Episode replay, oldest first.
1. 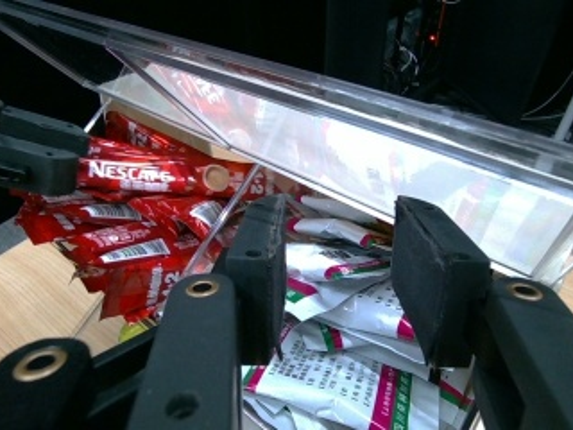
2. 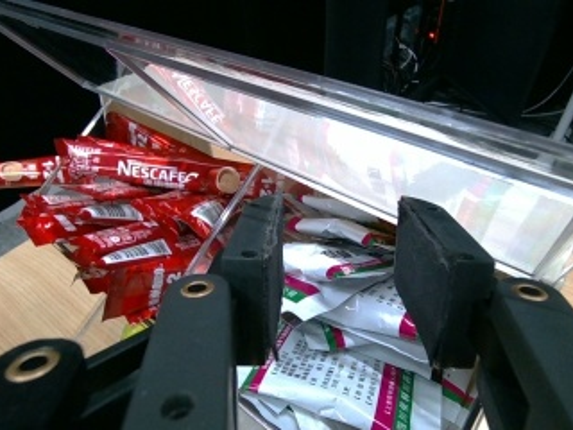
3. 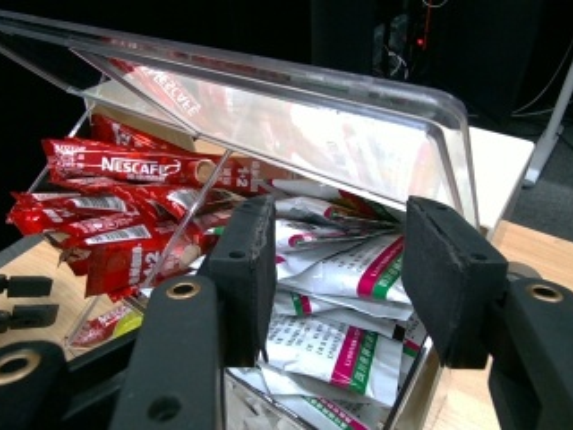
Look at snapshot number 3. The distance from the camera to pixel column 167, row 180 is 25.0 centimetres.
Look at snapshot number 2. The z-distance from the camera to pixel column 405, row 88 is 177.9 centimetres.
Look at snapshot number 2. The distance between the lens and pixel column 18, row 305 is 44.5 centimetres.
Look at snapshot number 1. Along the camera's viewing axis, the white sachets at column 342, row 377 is 15.2 centimetres out.
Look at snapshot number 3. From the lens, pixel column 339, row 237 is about 17.9 centimetres away.
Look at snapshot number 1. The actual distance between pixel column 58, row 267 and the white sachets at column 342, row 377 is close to 44.0 centimetres.
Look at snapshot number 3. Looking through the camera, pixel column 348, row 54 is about 128.4 centimetres away.
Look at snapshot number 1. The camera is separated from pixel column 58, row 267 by 47.9 centimetres.
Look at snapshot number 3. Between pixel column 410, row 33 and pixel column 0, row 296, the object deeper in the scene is pixel column 410, row 33.
